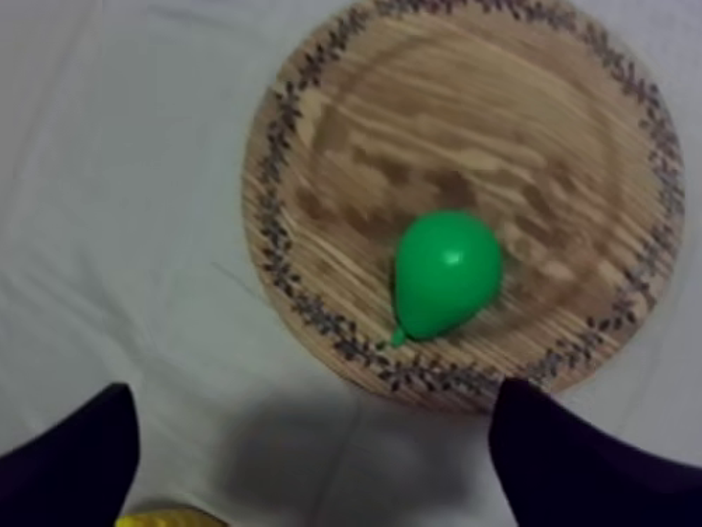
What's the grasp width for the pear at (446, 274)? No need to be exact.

around 73 millimetres

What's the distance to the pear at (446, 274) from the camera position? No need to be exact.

around 330 millimetres

